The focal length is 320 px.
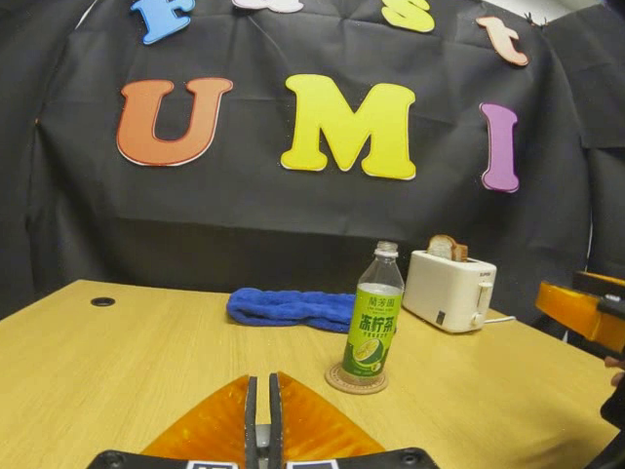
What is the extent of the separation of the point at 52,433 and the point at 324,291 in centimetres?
63.9

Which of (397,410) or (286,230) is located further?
(286,230)

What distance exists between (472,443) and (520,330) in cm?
47.4

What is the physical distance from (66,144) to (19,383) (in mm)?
723

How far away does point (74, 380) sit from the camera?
0.804ft

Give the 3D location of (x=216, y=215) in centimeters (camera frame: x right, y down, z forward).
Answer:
(-22.0, -5.0, 69.7)

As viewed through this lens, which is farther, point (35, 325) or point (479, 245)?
point (479, 245)

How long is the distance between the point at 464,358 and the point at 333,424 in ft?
1.526

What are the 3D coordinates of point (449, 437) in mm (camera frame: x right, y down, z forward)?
(162, 240, 246)

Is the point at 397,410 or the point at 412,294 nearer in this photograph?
the point at 397,410

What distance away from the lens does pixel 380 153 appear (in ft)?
2.435

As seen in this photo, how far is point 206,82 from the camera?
2.358 ft

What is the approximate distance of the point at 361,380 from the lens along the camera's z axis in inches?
14.06

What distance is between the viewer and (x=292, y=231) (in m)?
0.712

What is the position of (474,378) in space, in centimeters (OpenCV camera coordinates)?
(25.6, 23.6, 37.8)

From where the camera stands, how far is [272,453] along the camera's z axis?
75 mm

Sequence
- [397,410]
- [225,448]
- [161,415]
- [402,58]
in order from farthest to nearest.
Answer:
[402,58], [397,410], [161,415], [225,448]

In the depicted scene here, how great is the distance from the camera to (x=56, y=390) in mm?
213

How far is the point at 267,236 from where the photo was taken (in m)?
0.705

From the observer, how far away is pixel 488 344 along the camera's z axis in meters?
0.505

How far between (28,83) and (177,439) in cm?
104.0

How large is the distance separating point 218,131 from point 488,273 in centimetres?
70.8

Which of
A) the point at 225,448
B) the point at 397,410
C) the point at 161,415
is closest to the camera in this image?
the point at 225,448
